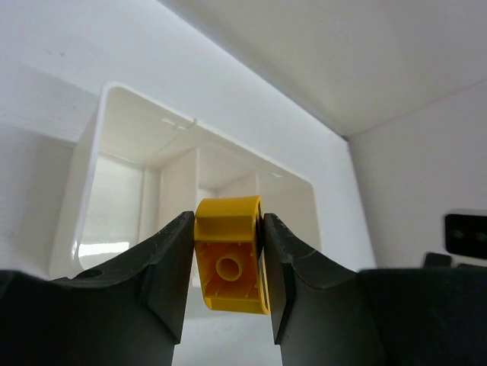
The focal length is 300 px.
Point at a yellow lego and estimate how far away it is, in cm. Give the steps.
Position in the image: (227, 223)
Endpoints: (225, 198), (235, 311)
Apparent size = sqrt((235 - 225)^2 + (311 - 198)^2) = 113 px
Real size: about 5.6 cm
Depth = focal length * real size / apparent size = 300 * 5.6 / 113 = 14.9 cm
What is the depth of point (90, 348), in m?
0.052
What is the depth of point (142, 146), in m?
0.283
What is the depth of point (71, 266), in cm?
15.9
